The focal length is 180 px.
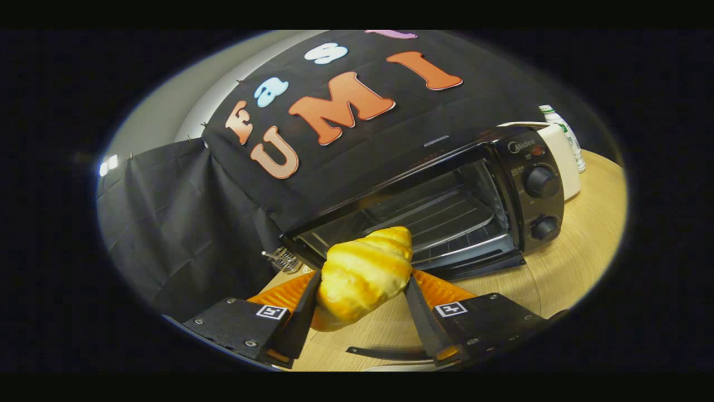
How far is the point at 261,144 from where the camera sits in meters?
0.800

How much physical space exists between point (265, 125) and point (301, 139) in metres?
0.236

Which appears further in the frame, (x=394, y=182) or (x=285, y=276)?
(x=285, y=276)

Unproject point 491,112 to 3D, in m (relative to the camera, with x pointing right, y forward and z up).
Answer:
(0.503, 0.474, 0.428)

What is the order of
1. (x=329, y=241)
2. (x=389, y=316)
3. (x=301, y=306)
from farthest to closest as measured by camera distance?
(x=329, y=241)
(x=389, y=316)
(x=301, y=306)

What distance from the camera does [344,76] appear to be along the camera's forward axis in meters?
0.540

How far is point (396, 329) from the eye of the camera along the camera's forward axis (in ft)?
0.604

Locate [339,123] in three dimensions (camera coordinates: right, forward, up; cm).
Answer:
(-9.1, 67.0, 40.1)

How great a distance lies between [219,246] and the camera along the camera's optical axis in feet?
2.647

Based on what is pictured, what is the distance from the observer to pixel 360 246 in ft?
0.439

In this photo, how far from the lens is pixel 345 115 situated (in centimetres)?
64.4

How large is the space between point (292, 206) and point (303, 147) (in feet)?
1.360

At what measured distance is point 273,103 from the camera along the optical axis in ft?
2.168

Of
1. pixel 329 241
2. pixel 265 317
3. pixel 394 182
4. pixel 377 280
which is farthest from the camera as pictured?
pixel 329 241

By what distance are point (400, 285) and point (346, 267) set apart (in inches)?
1.63

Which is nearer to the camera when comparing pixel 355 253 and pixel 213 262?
pixel 355 253

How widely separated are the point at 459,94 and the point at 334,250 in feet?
2.422

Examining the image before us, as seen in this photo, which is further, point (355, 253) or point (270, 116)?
point (270, 116)

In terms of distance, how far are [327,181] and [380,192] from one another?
0.716 meters

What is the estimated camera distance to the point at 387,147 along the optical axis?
0.685 m

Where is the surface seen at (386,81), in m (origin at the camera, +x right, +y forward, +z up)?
(0.093, 0.525, 0.548)

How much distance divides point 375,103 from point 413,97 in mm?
146

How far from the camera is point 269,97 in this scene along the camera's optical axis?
64.4 cm
